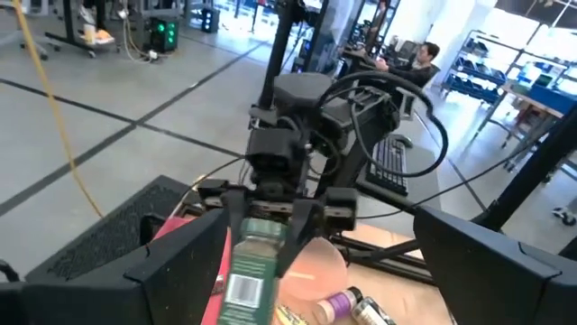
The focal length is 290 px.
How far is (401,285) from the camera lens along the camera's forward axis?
2.523 ft

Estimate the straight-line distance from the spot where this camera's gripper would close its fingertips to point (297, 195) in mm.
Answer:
217

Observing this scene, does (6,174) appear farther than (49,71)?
No

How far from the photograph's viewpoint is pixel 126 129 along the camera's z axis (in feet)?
8.318

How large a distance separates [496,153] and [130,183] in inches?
200.66

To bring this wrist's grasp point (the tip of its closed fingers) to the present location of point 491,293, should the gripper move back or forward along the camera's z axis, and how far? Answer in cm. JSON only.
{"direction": "back", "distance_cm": 3.9}

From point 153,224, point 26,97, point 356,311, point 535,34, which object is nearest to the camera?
point 356,311

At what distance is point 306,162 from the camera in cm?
35.9

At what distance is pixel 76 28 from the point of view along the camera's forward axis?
3.588 m

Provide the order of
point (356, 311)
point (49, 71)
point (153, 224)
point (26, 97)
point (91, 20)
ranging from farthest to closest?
point (91, 20) → point (49, 71) → point (26, 97) → point (153, 224) → point (356, 311)

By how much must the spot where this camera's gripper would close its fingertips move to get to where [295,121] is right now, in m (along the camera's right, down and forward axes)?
(-0.005, -0.072, 0.238)

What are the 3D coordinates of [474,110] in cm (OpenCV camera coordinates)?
(325.2, -97.3, 512.1)

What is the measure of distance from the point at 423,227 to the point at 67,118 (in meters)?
3.055

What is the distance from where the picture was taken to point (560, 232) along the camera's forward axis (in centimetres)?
311.7

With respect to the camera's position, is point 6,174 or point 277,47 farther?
point 6,174

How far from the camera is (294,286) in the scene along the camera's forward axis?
665 mm

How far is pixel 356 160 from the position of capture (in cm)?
64.4

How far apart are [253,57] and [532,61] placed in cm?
455.8

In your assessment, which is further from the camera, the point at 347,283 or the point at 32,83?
the point at 32,83

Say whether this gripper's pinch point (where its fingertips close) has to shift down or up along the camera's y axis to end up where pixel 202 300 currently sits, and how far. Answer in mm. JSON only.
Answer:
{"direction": "down", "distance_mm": 21}

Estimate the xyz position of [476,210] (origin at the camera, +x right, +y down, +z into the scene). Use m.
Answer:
(1.959, 0.476, 3.055)

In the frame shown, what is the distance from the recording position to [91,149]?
7.207ft

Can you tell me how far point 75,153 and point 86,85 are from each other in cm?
126.1

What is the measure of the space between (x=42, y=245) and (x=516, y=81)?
5854 mm

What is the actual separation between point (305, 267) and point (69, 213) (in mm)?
1633

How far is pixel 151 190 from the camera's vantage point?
119.3 centimetres

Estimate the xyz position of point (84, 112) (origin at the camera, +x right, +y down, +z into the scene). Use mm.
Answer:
(-1840, -474, 2576)
